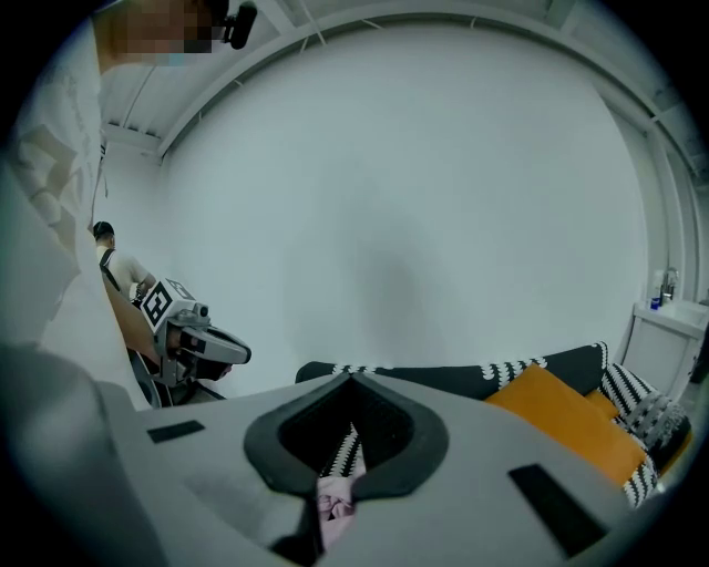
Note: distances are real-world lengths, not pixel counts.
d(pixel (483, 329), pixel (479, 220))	39.0 centimeters
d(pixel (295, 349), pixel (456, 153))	106.5 centimeters
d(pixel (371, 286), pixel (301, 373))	46.9 centimeters
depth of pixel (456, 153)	48.4 centimeters
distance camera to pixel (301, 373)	64.0 centimeters
